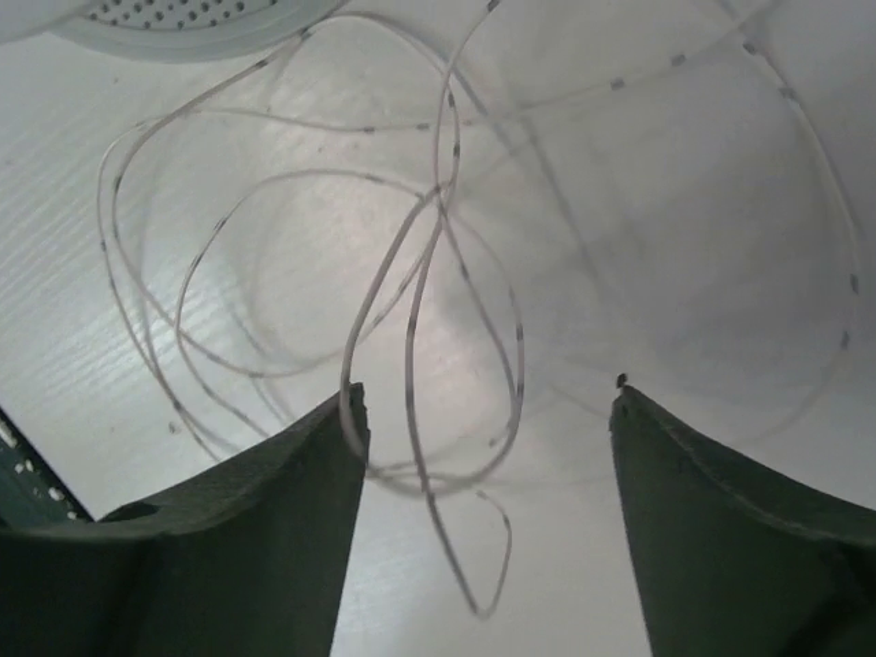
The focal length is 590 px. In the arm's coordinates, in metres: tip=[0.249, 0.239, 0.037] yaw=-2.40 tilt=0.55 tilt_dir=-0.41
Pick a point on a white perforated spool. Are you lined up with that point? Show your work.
White perforated spool: at (170, 30)
Spot straight below the gripper: (510, 354)
Error right in the image ≈ -0.094 m
Error up in the image ≈ 0.086 m
Image right, in the arm's axes = (cos(yaw), sin(yaw)) = (cos(-2.40), sin(-2.40)) = (-0.737, -0.675)
Image up, in the arm's axes = (-sin(yaw), cos(yaw)) = (0.675, -0.737)
Move = error right × image right + error up × image up = -0.094 × (-0.737, -0.675) + 0.086 × (0.675, -0.737) = (0.127, 0.000) m
Target = tip + move = (0.249, 0.239) + (0.127, 0.000) = (0.376, 0.239) m
Length of the move = √(0.127² + 0.000²) = 0.127 m
Lined up (within 0.02 m)? 0.127 ≥ 0.02, so no
